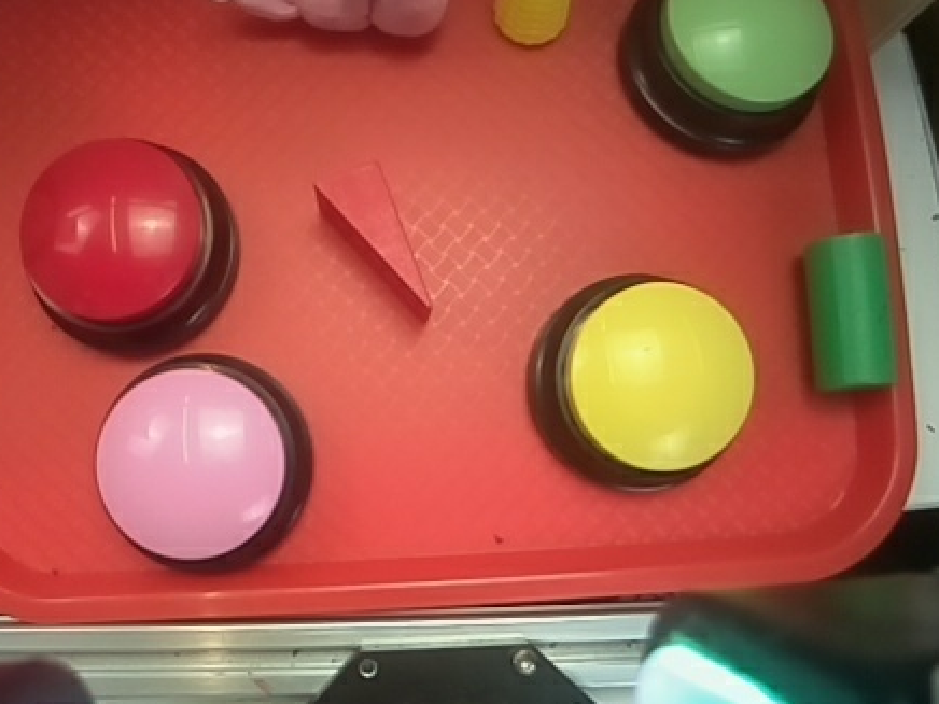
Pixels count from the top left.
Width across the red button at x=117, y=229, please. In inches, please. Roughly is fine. 3
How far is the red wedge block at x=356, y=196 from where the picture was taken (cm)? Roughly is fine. 27
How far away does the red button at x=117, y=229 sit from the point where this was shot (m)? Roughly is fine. 0.26
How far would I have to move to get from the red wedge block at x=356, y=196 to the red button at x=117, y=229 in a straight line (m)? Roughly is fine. 0.09
